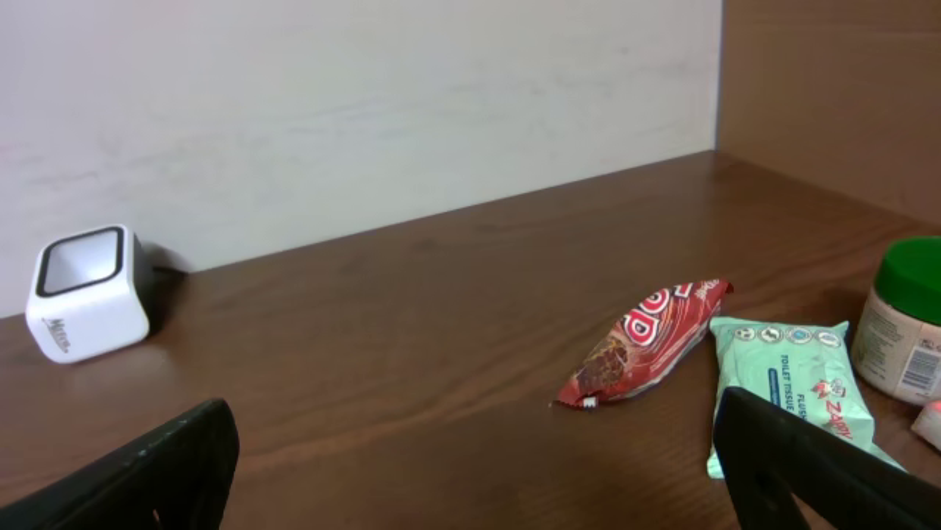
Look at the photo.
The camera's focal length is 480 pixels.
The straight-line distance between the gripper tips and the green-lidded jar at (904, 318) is 0.30 meters.
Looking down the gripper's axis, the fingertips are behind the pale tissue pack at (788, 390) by 0.15 meters.
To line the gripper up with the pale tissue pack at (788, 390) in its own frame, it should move 0.19 meters to the right and 0.11 meters down.
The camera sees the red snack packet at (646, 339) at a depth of 0.35 meters.
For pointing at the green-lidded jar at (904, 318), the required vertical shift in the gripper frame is down.
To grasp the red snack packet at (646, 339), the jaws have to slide right.
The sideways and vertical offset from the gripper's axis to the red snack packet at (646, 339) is 0.13 meters to the right and 0.12 meters down.
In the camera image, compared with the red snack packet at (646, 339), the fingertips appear lower.
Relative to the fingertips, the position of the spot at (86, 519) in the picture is lower.
